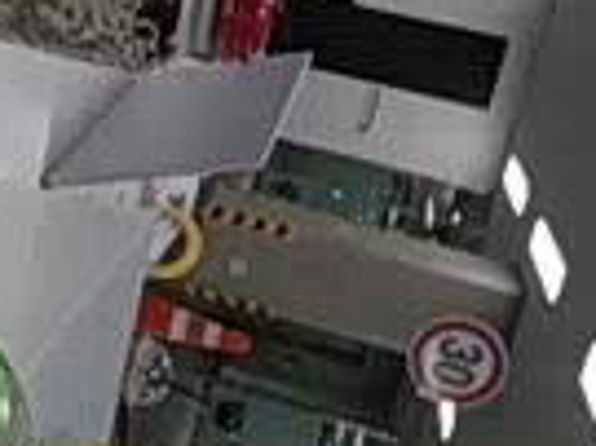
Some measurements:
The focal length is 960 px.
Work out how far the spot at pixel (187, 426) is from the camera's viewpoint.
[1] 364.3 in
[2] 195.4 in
[1]
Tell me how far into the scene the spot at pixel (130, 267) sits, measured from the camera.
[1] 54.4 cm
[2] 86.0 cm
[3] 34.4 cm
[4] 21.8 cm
[1]
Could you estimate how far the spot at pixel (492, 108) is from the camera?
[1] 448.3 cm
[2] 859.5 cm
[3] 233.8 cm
[2]
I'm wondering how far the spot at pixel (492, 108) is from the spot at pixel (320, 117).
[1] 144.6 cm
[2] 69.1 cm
[1]
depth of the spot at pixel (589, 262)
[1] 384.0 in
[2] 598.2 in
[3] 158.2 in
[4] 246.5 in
[4]
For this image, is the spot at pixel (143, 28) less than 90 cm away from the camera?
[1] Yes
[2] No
[1]
